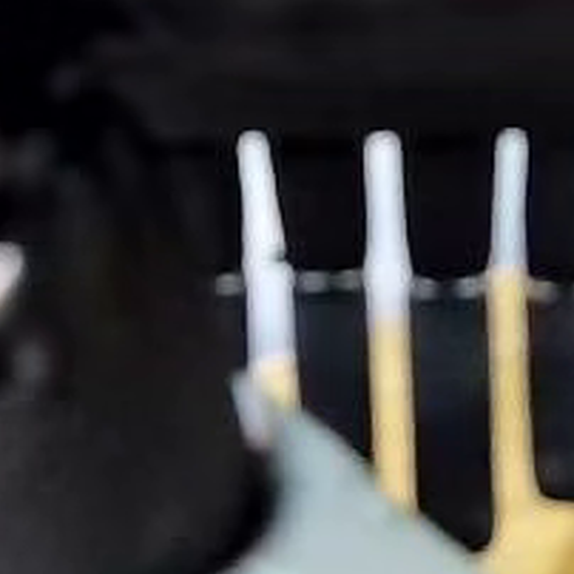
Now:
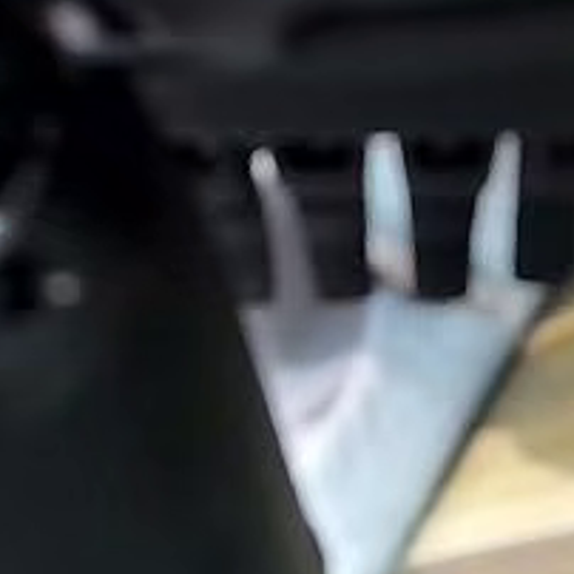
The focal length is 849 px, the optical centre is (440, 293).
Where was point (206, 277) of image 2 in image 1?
on the gripper
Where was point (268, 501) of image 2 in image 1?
on the gripper
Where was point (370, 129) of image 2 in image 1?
on the gripper
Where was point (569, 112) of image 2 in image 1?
on the gripper
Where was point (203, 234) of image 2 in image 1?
on the gripper
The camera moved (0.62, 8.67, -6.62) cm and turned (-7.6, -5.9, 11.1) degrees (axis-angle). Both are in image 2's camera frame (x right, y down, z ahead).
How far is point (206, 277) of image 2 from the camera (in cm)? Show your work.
In image 1: it moves with the camera, so can't triangulate
Depth ≈ 6.5 cm
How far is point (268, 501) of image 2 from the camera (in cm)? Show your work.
In image 1: it moves with the camera, so can't triangulate
Depth ≈ 7.3 cm
